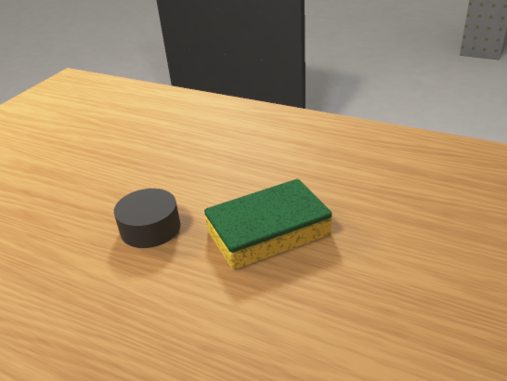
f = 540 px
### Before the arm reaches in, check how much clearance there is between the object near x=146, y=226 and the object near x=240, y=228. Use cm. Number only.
2.8

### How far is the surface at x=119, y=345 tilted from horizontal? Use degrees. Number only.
0

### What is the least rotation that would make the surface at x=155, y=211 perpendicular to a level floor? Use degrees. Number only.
90

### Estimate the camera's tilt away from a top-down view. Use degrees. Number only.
55

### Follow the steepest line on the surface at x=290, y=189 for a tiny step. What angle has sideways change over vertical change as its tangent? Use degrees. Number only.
90

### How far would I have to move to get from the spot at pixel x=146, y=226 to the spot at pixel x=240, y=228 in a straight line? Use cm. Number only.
8.7

